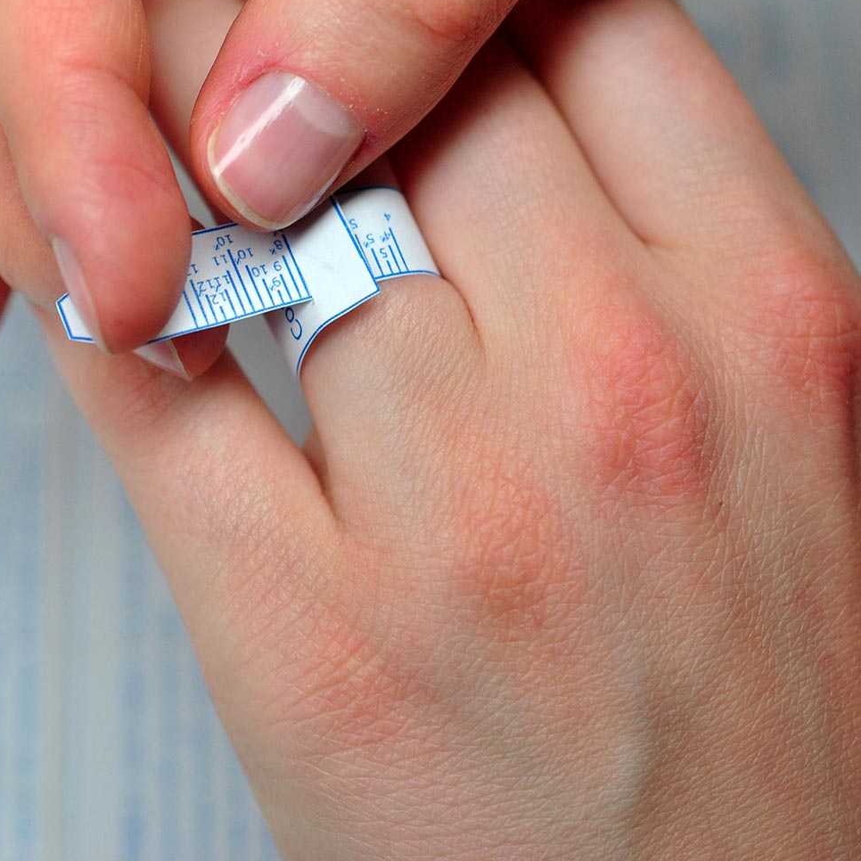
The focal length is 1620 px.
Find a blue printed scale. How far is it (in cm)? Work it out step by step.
Position in the image: (292, 268)
Edges: (68, 332), (417, 233)
Size in pixels = √((417 - 68)² + (332 - 233)²) = 363 px
Actual size ≈ 3.8 cm
Depth = focal length × actual size / size in pixels = 1620 × 3.8 / 363 = 17.0 cm
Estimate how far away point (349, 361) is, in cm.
17.6
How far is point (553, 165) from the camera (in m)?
0.187
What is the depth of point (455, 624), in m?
0.171
